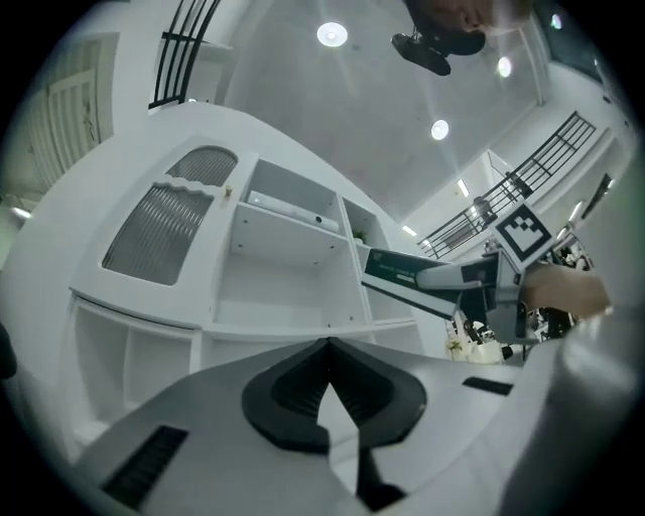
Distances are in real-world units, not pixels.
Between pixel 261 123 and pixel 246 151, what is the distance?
1.763m

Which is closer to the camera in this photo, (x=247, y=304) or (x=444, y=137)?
(x=247, y=304)

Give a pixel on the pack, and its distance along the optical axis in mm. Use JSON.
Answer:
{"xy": [396, 269], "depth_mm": 234}

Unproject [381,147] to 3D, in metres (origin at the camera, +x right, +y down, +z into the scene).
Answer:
(1.409, -2.818, 3.173)

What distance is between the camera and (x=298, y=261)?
0.633 metres

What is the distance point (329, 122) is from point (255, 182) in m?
3.503

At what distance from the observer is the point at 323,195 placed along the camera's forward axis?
2.346 feet

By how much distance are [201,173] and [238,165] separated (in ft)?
0.431

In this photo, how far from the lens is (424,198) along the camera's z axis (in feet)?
13.290

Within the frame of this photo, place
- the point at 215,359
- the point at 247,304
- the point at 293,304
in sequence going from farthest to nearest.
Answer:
the point at 293,304 → the point at 247,304 → the point at 215,359

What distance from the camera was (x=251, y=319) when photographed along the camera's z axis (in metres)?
0.456

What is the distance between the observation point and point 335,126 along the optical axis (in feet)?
9.220

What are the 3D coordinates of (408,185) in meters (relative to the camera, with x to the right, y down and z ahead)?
(2.465, -2.191, 3.906)

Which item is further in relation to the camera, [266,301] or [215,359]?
[266,301]

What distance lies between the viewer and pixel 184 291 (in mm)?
198

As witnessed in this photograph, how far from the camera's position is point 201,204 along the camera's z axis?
0.965 ft

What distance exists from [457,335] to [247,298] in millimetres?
1910

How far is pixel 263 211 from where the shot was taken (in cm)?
40.2
